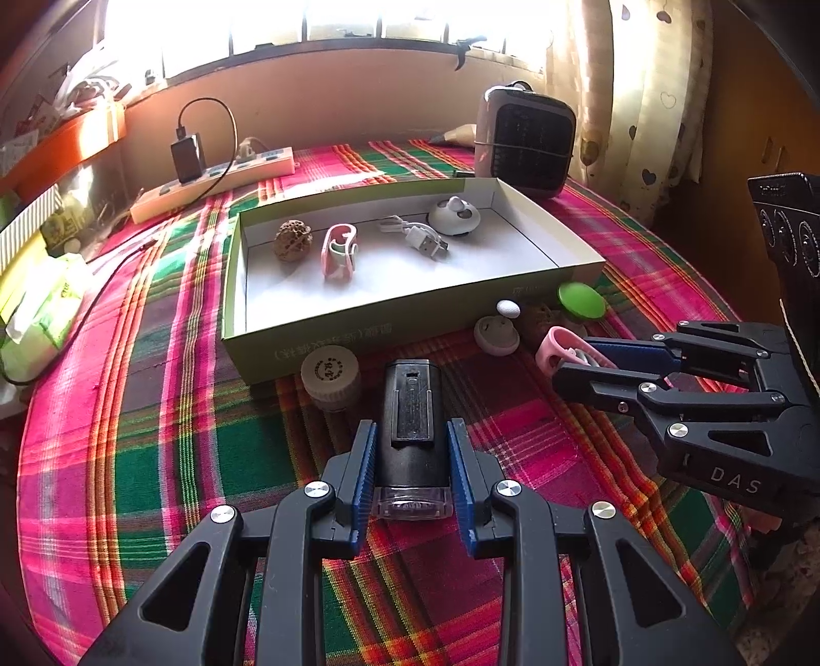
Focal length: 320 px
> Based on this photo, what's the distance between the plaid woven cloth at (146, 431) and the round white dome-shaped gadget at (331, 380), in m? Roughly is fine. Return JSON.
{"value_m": 0.12}
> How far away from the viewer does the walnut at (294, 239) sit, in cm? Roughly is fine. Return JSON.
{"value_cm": 20}
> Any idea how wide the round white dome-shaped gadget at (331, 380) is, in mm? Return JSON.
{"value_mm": 25}
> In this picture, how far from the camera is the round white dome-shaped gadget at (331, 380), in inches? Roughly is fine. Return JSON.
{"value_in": 5}
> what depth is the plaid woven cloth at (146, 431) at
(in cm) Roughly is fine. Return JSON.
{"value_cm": 13}
